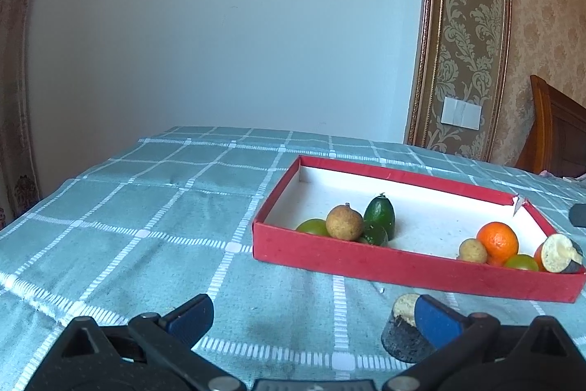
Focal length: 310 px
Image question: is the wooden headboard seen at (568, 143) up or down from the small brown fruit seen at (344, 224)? up
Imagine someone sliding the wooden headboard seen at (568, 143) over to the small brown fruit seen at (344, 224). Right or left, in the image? left
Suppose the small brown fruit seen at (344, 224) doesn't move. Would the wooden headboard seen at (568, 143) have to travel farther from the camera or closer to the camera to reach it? closer
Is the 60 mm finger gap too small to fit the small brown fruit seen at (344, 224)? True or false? false
